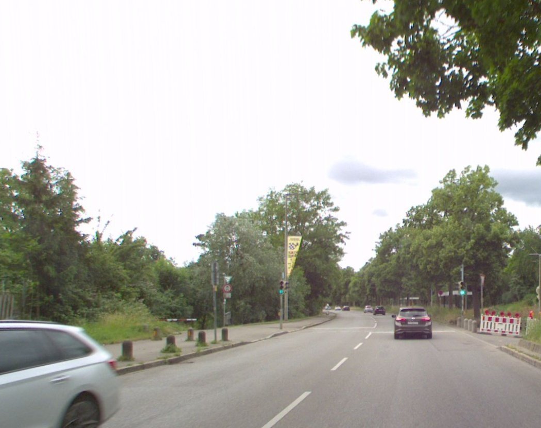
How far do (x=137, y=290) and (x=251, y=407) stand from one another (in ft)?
82.5

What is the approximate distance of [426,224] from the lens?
43.1 meters

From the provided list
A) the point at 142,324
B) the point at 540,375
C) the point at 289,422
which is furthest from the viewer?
the point at 142,324

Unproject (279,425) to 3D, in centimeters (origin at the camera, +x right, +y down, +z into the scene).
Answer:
(10, 270, 642)

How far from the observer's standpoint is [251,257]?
46842 millimetres

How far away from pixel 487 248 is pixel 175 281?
2694cm

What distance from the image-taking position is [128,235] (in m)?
39.5

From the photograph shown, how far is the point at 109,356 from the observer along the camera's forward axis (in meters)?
6.47

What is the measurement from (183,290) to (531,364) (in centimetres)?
3992

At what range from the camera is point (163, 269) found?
152 feet

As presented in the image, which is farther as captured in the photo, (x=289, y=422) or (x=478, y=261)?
(x=478, y=261)

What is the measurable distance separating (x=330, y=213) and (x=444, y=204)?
26.9 meters

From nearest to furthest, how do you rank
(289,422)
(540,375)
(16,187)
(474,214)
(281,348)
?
(289,422), (540,375), (281,348), (16,187), (474,214)

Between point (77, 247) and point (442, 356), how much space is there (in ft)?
70.0

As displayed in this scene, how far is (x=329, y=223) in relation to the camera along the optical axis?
6633cm

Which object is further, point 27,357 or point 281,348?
point 281,348

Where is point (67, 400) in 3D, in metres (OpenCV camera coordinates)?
(-1.96, 1.88, 5.54)

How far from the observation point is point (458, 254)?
3219 centimetres

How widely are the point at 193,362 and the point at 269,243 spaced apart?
46.6 metres

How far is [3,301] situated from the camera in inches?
979

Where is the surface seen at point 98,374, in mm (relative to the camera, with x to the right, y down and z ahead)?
(-1827, 1772, 6048)

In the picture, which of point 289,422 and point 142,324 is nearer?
point 289,422

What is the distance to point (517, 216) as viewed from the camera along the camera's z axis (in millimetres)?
32671
